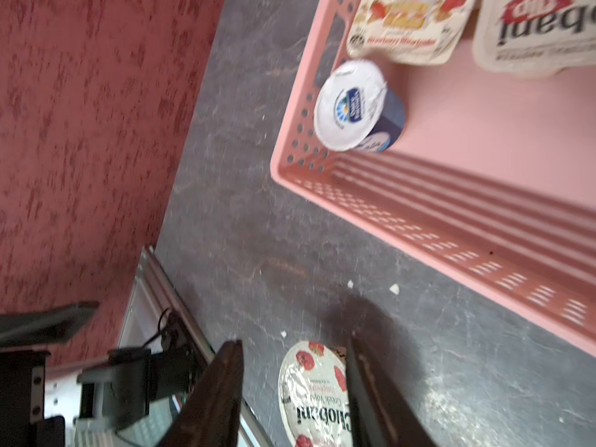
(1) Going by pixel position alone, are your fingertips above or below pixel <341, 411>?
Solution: above
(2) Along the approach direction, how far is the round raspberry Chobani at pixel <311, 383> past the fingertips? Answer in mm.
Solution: 108 mm
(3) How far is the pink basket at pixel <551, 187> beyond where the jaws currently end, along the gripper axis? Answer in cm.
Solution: 12.6 cm
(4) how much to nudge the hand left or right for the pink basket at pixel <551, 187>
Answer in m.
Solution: 0.181 m right
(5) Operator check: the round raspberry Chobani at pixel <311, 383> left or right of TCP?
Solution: right
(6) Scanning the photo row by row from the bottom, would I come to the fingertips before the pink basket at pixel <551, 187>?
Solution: yes
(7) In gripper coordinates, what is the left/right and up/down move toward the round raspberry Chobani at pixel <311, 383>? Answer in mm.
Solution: 19 mm right; 185 mm down
